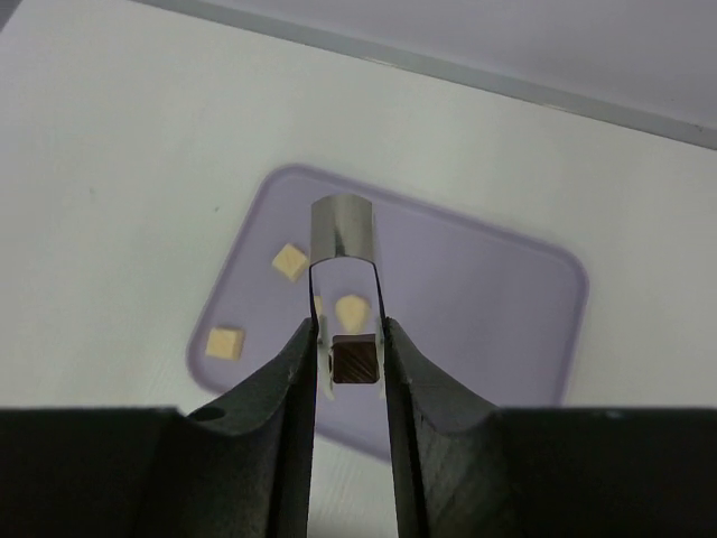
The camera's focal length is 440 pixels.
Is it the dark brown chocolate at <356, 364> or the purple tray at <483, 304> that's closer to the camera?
dark brown chocolate
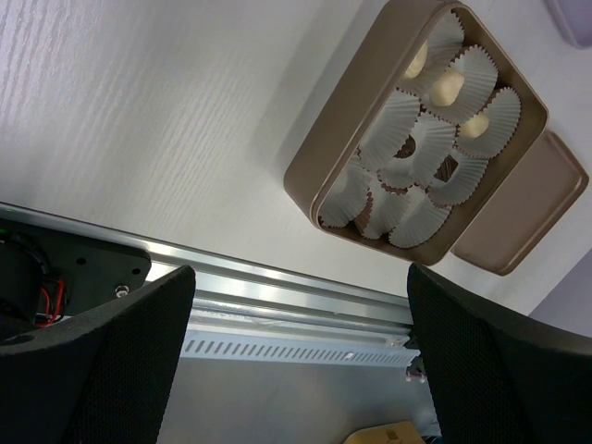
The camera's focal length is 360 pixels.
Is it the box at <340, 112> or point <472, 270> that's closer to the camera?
box at <340, 112>
